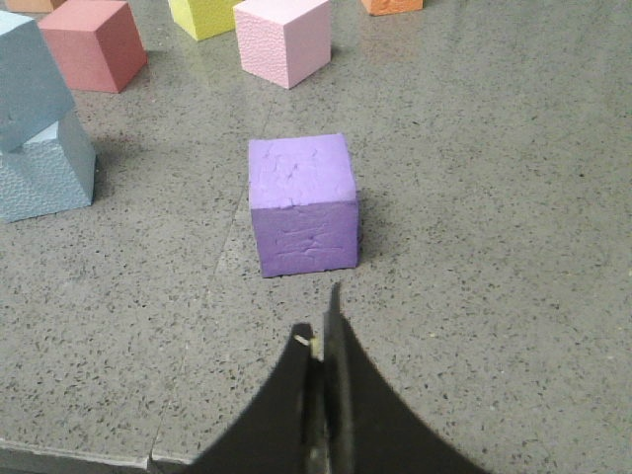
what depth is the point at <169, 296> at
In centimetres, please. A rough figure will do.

~29 centimetres.

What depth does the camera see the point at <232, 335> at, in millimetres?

~271 millimetres.

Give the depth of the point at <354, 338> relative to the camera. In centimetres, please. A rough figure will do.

~10 centimetres.

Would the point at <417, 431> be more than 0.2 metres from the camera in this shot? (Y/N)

N.

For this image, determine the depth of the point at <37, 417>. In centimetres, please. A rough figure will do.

~25 centimetres.

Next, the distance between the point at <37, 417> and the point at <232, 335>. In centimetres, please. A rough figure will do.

~10 centimetres.

